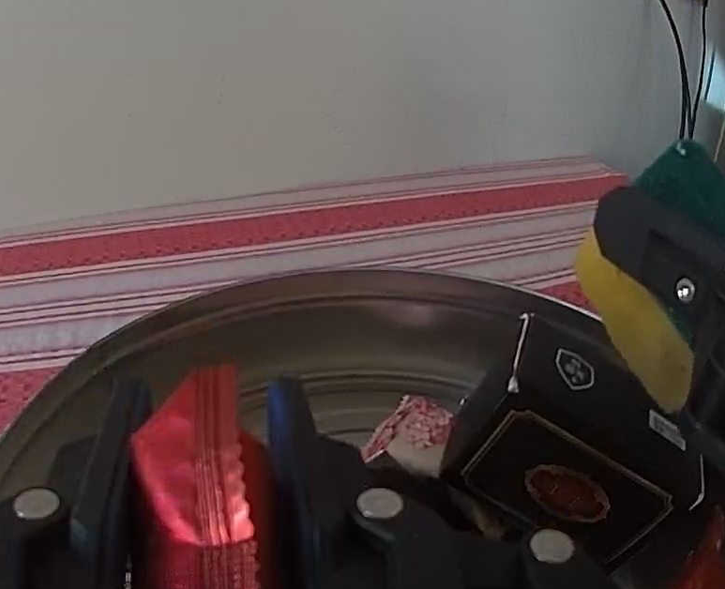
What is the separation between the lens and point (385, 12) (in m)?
0.471

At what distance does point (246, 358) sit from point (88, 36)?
29.8 centimetres

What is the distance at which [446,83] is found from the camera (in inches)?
21.15

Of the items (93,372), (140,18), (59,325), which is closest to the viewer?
(93,372)

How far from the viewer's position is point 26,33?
34.6cm

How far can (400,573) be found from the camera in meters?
0.072

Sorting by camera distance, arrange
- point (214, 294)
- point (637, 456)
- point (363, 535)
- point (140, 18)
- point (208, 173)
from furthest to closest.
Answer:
point (208, 173)
point (140, 18)
point (214, 294)
point (637, 456)
point (363, 535)

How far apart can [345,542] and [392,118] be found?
493 millimetres

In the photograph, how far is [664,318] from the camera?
12.8 centimetres

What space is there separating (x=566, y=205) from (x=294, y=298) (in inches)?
14.29

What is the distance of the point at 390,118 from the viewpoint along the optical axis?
1.738ft

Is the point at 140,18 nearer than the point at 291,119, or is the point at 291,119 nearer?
the point at 140,18

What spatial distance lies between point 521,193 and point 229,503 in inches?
20.22

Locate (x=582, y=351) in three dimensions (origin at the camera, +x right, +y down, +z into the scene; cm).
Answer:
(8.3, 2.1, 20.1)

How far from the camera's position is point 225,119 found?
0.459m

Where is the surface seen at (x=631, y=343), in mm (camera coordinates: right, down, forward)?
(71, 14, 138)

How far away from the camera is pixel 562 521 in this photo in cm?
19.3

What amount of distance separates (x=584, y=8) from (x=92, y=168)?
1.822 ft

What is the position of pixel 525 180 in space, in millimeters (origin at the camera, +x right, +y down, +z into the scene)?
(176, -114, 581)

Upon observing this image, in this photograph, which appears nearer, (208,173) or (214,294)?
(214,294)

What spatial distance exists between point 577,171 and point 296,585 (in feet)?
2.046

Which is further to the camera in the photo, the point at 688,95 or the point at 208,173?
the point at 688,95

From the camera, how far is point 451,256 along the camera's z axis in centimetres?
42.8
